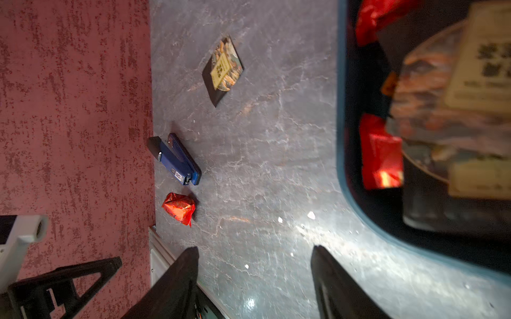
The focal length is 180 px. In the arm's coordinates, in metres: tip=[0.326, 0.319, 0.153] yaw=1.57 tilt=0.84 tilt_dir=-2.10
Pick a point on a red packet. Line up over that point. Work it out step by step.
Red packet: pixel (382, 157)
Spot straight below the gripper: (341, 199)
Gap right in the image: about 0.041 m
Gap up in the image: about 0.048 m
Image right, in the arm's axes = (cos(yaw), sin(yaw)) = (cos(1.57), sin(1.57)) = (0.001, 1.000)
Image up, in the arm's axes = (-sin(yaw), cos(yaw)) = (-1.000, 0.001)
Move = gap right * image right + gap up * image up = 0.041 * (0.001, 1.000) + 0.048 * (-1.000, 0.001) = (-0.048, 0.041) m
New position = tip + move = (0.326, 0.319) + (-0.048, 0.041) = (0.278, 0.360) m
Length of the move = sqrt((-0.048)^2 + 0.041^2) = 0.063 m
Lined up to begin with (within 0.02 m)? 0.063 >= 0.02, so no
